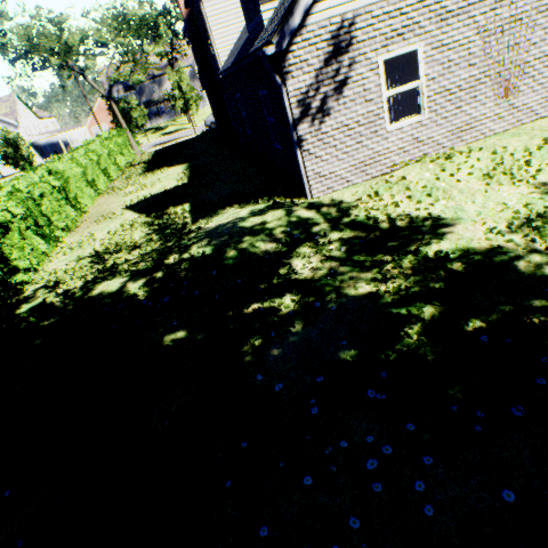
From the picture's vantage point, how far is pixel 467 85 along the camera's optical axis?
8700 millimetres

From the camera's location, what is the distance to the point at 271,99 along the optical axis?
9.55 metres

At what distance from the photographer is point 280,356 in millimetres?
4645

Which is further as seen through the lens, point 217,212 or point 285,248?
point 217,212

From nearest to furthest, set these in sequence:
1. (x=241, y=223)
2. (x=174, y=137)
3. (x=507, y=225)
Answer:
(x=507, y=225), (x=241, y=223), (x=174, y=137)

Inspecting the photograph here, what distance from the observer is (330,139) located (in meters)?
8.49

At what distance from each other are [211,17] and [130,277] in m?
13.1

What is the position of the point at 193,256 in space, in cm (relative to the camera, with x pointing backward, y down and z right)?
(-753, -37, -168)

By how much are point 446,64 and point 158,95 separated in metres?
66.2

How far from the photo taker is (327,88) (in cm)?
801

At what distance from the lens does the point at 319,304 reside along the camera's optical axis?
5.33 meters

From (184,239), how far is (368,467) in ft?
20.8

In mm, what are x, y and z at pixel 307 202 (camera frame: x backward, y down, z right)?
(-8256, -1605, 746)

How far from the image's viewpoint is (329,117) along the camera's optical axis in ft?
27.1

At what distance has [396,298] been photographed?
16.3 feet

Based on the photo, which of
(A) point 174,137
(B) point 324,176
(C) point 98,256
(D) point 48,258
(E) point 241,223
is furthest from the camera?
(A) point 174,137

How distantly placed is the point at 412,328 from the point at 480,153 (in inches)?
229

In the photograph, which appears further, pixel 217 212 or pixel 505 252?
pixel 217 212

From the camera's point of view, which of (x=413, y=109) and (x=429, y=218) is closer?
(x=429, y=218)

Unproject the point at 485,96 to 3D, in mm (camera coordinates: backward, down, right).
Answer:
(-8921, -4250, 5056)

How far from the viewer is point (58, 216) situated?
13423 mm

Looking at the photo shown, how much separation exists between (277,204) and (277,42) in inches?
128

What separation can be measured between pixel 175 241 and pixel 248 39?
6751mm
